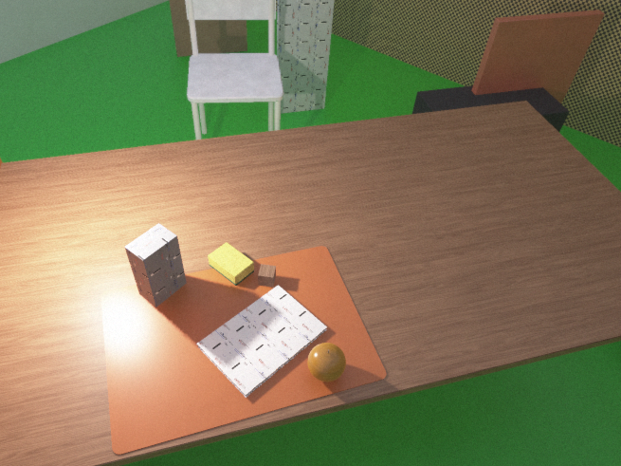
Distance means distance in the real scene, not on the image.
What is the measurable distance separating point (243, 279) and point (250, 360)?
236 millimetres

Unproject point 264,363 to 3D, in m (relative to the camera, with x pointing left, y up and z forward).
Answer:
(0.103, -0.287, 1.105)

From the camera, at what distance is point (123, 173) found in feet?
5.063

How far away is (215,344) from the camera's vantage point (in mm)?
1131

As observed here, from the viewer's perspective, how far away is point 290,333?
3.813 feet

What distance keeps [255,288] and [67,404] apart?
48.3 centimetres

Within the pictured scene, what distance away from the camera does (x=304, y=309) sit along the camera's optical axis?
1.211 m

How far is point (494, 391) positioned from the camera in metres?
1.854

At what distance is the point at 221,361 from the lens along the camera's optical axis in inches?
43.37

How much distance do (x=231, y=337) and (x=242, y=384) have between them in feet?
0.399

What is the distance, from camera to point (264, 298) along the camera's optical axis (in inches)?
48.33

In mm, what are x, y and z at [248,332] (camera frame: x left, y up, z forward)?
(143, -231, 1157)

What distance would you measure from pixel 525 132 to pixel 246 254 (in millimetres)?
1138

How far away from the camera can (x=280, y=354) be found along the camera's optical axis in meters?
1.122

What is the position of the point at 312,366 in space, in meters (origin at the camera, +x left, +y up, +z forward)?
(-0.004, -0.283, 1.060)

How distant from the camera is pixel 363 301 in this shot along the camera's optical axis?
4.127 feet

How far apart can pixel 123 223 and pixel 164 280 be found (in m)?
0.311

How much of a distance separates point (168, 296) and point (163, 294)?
22 mm
